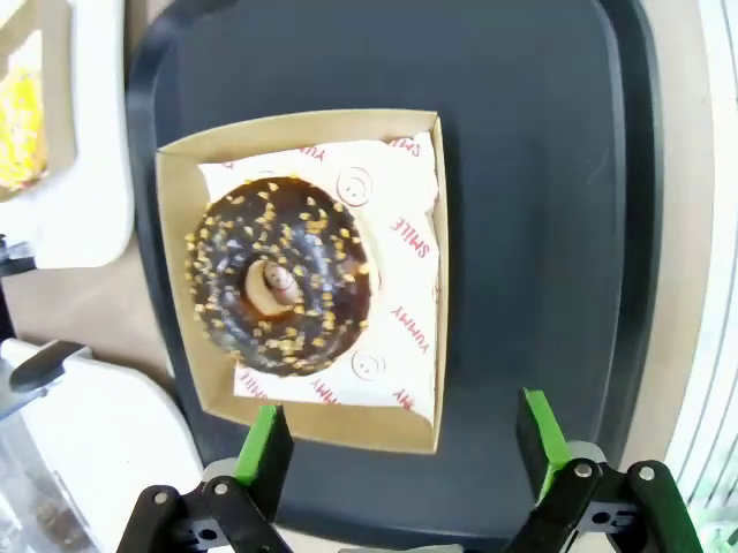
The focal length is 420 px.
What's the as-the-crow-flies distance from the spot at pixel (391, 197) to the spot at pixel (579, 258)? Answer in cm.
8.8
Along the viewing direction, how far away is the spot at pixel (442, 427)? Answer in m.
0.218
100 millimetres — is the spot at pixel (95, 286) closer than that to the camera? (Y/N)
N
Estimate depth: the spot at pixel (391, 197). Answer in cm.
17.7
